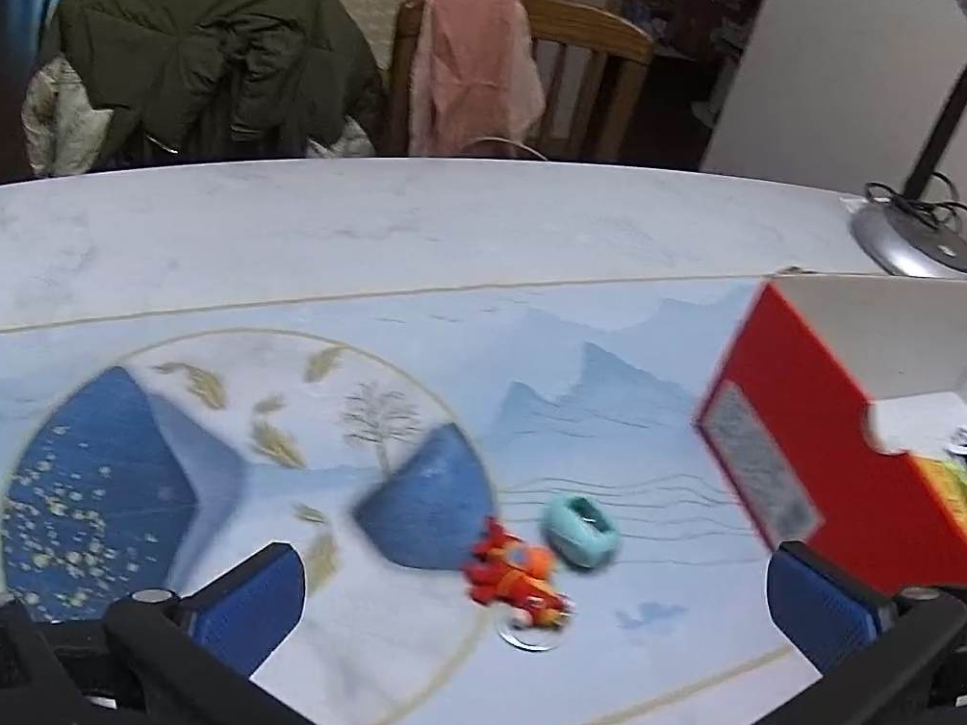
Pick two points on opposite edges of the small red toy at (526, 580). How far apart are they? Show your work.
True size ≈ 4.7 cm
Edges: (474, 555), (565, 599)
Size in the image = √((565 - 474)² + (599 - 555)²) = 101 px
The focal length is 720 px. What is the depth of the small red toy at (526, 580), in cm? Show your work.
Depth = focal length × true size / size in the image = 720 × 4.7 / 101 = 33.5 cm
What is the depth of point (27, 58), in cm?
229.0
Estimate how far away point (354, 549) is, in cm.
31.8
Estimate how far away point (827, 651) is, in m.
0.106
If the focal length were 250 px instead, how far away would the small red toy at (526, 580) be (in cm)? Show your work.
Depth = focal length × true size / size in the image = 250 × 4.7 / 101 = 11.6 cm
